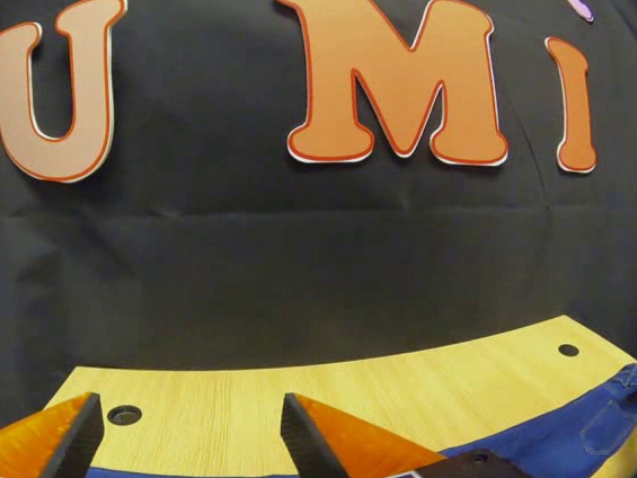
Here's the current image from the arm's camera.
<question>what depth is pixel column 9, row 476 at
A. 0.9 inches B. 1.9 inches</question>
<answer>B</answer>
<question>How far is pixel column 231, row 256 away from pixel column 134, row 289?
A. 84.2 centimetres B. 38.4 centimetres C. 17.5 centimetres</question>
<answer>C</answer>
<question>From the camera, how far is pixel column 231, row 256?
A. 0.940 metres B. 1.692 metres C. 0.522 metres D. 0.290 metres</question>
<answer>C</answer>
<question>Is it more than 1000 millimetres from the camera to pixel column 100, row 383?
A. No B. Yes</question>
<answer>A</answer>
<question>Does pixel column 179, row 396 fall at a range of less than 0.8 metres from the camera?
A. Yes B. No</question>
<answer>A</answer>
